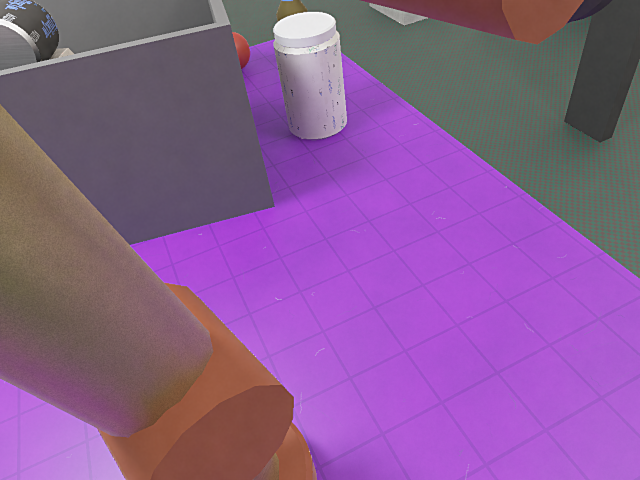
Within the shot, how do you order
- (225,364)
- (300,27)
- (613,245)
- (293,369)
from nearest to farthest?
1. (225,364)
2. (293,369)
3. (300,27)
4. (613,245)

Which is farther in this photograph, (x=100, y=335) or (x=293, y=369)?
(x=293, y=369)

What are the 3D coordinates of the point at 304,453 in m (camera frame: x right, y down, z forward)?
(-0.011, 0.151, 0.343)

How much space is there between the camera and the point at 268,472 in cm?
30.9

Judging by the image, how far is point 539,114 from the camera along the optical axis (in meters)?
1.912

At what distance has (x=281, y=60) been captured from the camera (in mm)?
613

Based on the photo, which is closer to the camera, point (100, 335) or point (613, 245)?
point (100, 335)

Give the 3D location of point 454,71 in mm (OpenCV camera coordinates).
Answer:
(622, -779, 2239)

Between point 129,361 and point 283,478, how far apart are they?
201 mm

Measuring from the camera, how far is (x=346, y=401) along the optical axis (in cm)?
40.3

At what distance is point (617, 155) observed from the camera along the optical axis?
5.511 feet

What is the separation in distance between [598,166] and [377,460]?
1626 millimetres

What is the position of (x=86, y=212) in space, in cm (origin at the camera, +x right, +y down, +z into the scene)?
(-7.6, -0.9, 15.8)

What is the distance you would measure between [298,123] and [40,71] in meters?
0.325

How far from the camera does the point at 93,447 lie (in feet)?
1.316

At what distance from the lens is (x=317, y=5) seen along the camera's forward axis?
10.012 feet

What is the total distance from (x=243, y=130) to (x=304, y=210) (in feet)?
0.403

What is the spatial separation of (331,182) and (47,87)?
0.321m

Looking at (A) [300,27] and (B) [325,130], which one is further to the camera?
(B) [325,130]

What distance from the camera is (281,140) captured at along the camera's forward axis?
0.696 metres

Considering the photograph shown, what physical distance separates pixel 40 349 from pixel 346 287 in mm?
358

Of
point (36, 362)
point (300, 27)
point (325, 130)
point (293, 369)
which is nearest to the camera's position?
point (36, 362)

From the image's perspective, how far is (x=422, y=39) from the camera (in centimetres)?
252.1
